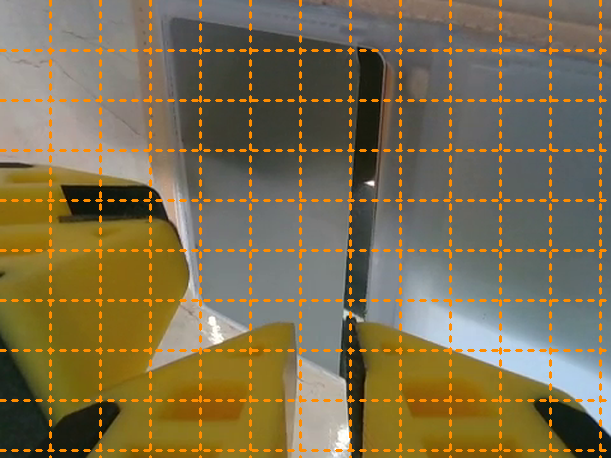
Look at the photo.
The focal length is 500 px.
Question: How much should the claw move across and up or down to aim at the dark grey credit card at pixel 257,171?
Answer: Left 16mm, up 16mm.

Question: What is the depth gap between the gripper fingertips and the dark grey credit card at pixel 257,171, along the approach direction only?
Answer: 40mm.

